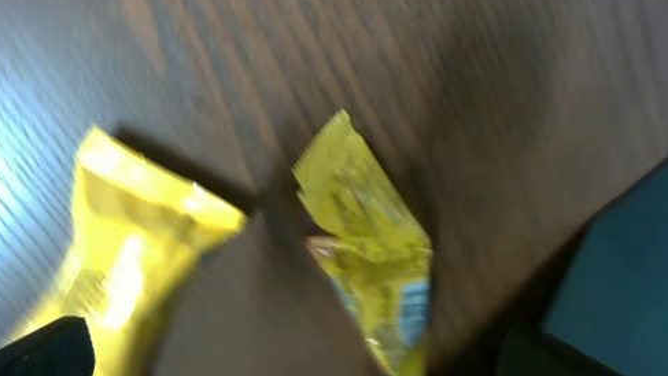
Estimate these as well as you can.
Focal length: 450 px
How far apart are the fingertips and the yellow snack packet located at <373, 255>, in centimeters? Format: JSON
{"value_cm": 9.7}

